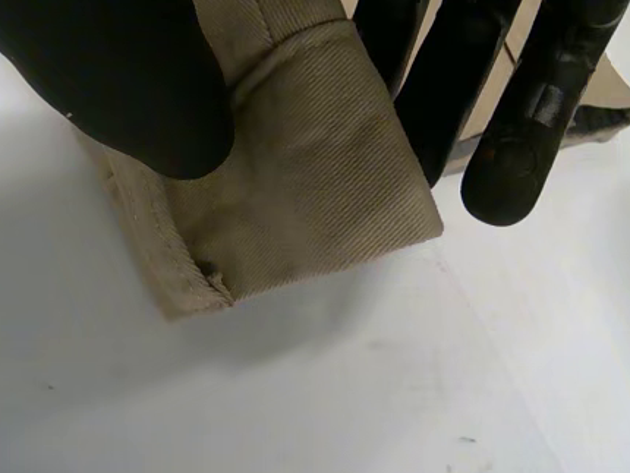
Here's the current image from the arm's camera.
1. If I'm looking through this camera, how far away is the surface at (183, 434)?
0.142 m
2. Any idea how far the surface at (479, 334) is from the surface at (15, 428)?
0.151 m
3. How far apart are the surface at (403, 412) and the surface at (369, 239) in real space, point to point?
0.099 m
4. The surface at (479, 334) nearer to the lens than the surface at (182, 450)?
Nope
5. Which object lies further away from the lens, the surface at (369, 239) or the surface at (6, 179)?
The surface at (6, 179)
